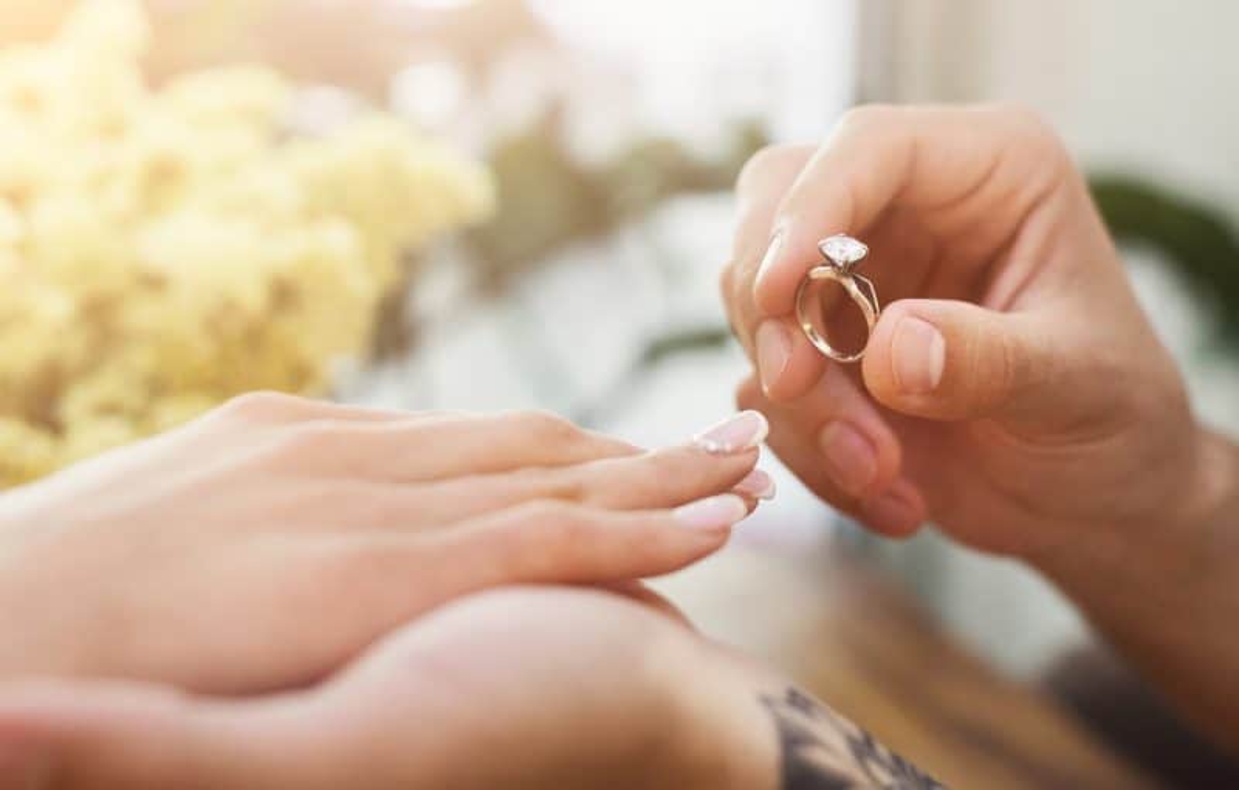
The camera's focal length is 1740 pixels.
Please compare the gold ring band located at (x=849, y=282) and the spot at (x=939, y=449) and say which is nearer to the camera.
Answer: gold ring band located at (x=849, y=282)
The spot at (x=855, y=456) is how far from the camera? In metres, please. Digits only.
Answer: 0.419
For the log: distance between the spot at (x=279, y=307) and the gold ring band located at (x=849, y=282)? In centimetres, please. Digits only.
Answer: 13.8
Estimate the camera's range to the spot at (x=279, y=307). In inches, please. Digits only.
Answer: 16.4
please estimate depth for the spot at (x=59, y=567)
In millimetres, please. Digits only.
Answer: 315
